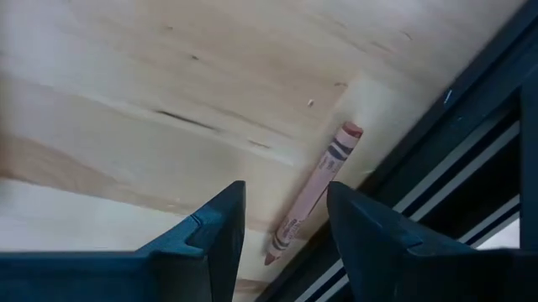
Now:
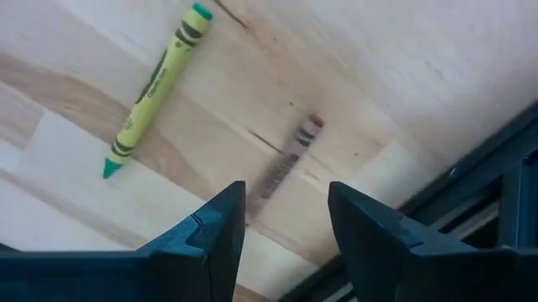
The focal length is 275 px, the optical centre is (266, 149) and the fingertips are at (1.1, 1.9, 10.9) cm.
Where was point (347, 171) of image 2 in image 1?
[304, 129]
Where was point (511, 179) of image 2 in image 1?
[533, 89]
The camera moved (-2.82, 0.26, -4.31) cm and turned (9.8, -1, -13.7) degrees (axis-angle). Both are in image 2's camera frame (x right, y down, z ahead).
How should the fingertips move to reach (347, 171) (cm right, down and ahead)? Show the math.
In image 1: (304, 129)
Lens distortion: small
With the camera's turn undone = (304, 129) rotated by (-9.8, 1, 13.7) degrees = (307, 186)
Parallax in x = 307 − 347 = -40 px
Pixels from centre = 307 − 266 = 41 px
Depth = (focal length × move right − pixels from centre × move ahead) ÷ parallax = (275 × (-2.82) − 41 × (-4.31)) ÷ (-40) = (-775.5 − (-176.71)) ÷ (-40) = -598.79 ÷ (-40) = 15.0 cm
Right of the camera = (x − centre x) × depth ÷ focal length = (347 − 266) × 15.0 ÷ 275 = 4.4 cm
Down from the camera = (y − centre y) × depth ÷ focal length = (171 − 149) × 15.0 ÷ 275 = 1.2 cm
Offset = (right, down, depth) − fingertips = (4.4, 1.2, 15.0) − (1.1, 1.9, 10.9) = (3.3, -0.7, 4.1) cm
If I closed now, would that point be between the fingertips? no
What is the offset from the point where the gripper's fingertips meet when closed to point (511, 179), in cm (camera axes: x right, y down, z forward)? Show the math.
In image 1: (533, 89)
Lens distortion: small
With the camera's turn undone = (533, 89) rotated by (-9.8, 1, 13.7) degrees = (543, 202)
Parallax in x = 543 − 511 = 32 px
Pixels from centre = 543 − 266 = 277 px
Depth = (focal length × move right − pixels from centre × move ahead) ÷ parallax = (275 × (-2.82) − 277 × (-4.31)) ÷ 32 = (-775.5 − (-1193.87)) ÷ 32 = 418.37 ÷ 32 = 13.1 cm
Right of the camera ≈ 11.9 cm
Down from the camera ≈ 1.4 cm
Offset = (right, down, depth) − fingertips = (11.9, 1.4, 13.1) − (1.1, 1.9, 10.9) = (10.8, -0.5, 2.2) cm
If I closed now, would that point be between the fingertips? no
